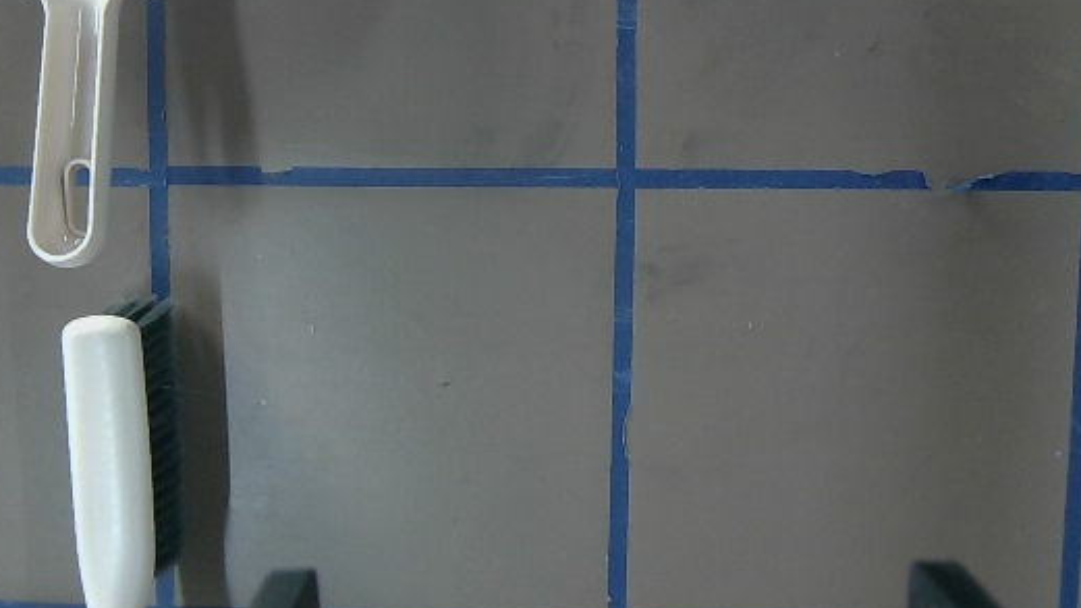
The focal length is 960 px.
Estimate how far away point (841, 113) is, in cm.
48.7
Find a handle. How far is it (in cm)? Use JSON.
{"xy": [73, 119], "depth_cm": 44.1}
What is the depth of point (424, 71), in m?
0.493
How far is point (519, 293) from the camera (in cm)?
50.1
